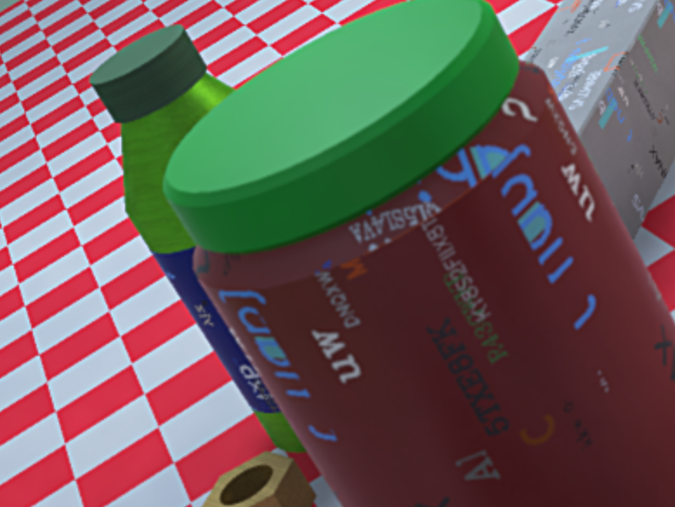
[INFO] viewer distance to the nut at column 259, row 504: 0.507 meters.
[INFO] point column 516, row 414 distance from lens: 0.370 meters.
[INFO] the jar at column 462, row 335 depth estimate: 0.363 meters.
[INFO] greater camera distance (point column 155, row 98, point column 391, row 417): Point column 155, row 98.
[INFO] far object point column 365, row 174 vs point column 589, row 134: Point column 589, row 134.
